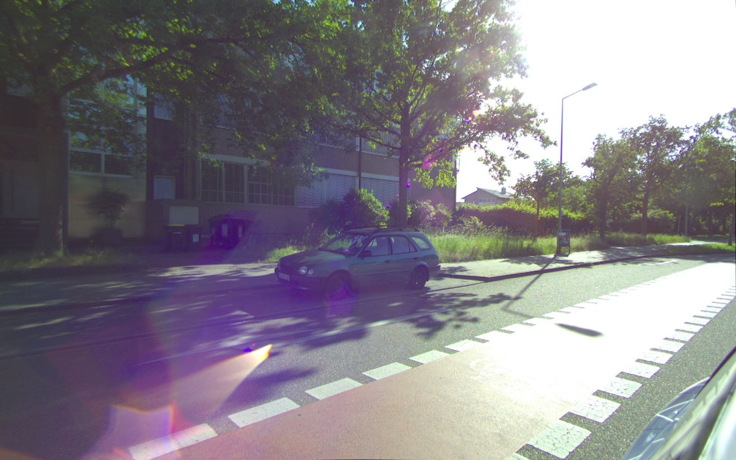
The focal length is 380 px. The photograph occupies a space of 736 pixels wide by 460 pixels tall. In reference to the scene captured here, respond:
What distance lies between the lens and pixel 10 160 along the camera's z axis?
14780 mm

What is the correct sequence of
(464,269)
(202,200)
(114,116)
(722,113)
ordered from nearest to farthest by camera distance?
(114,116), (464,269), (202,200), (722,113)

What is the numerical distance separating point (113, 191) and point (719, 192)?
126 feet

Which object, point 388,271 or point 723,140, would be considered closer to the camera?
point 388,271

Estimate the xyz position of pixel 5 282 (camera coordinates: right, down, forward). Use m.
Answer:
(-7.12, 1.09, 7.56)

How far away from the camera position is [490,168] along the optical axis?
1903cm

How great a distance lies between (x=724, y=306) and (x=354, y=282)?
7217 mm

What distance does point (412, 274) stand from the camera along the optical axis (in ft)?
30.1

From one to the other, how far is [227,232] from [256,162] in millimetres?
8500

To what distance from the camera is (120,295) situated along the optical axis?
710cm

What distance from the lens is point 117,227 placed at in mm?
16369

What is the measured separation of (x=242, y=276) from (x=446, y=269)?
20.2ft

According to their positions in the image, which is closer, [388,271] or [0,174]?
[388,271]

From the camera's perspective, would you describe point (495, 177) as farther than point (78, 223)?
Yes

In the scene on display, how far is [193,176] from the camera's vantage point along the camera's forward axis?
1850cm

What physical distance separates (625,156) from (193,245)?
131 ft

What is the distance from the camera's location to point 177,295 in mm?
7450

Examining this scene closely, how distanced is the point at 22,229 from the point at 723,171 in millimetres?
42603

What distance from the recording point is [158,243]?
14.6 meters

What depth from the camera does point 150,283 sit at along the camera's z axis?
8125 mm

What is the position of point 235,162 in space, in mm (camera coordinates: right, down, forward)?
(-6749, -3192, 20068)

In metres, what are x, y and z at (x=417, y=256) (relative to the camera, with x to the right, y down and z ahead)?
(1.31, 0.71, 9.22)

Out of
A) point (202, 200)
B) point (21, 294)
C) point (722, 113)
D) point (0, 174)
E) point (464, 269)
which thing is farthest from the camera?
point (722, 113)
